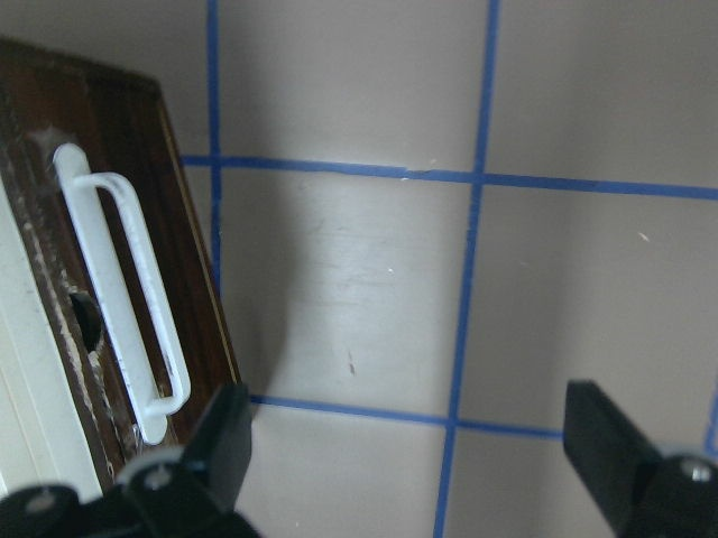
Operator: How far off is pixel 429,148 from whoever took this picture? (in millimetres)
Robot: 466 millimetres
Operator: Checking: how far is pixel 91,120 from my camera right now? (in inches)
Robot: 14.6 inches
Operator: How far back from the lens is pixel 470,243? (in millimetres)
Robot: 482 millimetres
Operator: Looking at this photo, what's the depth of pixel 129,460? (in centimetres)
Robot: 34.3 centimetres
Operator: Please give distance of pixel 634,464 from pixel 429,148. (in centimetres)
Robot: 38.8 centimetres
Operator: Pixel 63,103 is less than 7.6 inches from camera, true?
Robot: no
